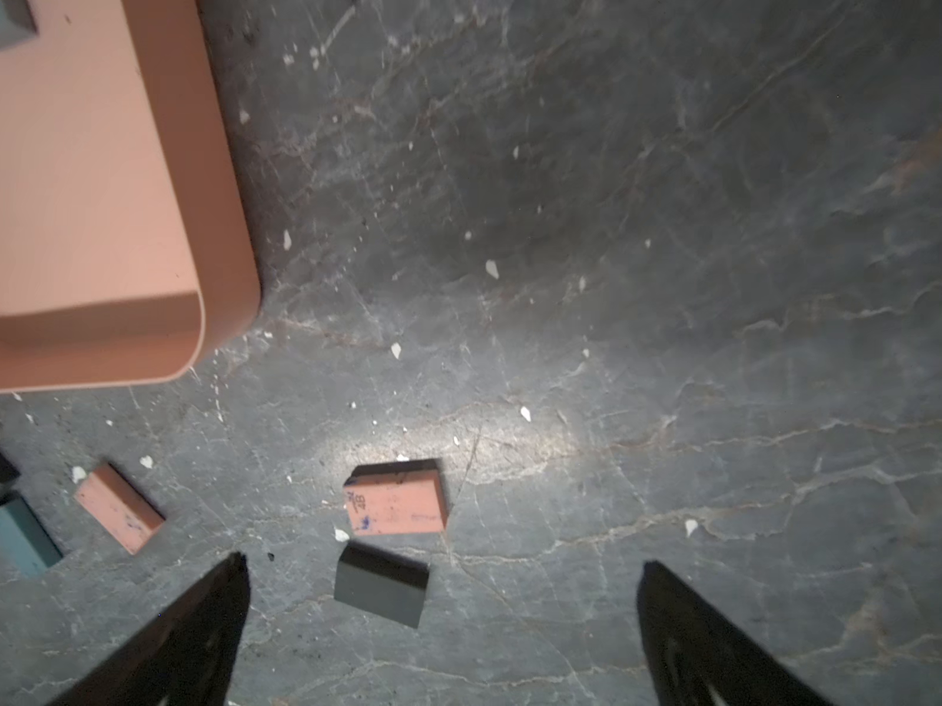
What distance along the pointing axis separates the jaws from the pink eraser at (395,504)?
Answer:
about 6.9 centimeters
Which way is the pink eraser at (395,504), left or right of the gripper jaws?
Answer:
left
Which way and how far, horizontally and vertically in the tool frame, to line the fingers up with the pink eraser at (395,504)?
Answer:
2.5 centimeters to the left, 4.8 centimeters down
